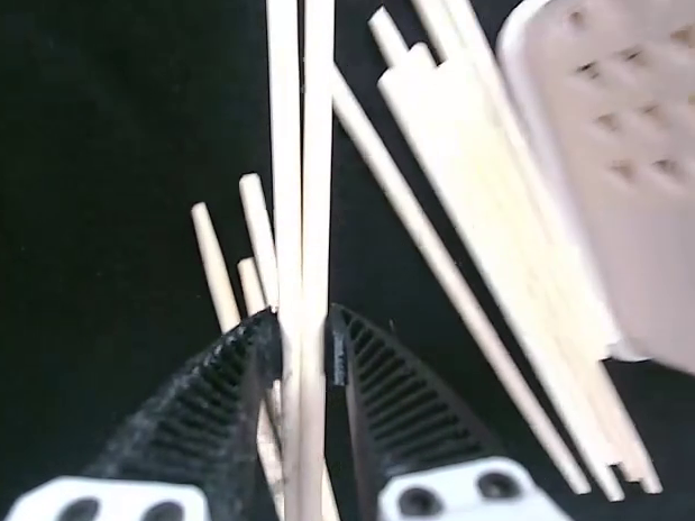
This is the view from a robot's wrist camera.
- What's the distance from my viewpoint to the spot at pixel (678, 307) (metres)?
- approximately 0.155m
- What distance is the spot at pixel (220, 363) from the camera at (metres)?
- approximately 0.109m
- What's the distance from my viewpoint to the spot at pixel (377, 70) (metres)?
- approximately 0.174m
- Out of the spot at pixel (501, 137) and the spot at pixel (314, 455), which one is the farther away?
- the spot at pixel (501, 137)
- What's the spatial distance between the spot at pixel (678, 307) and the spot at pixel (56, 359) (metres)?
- approximately 0.192m
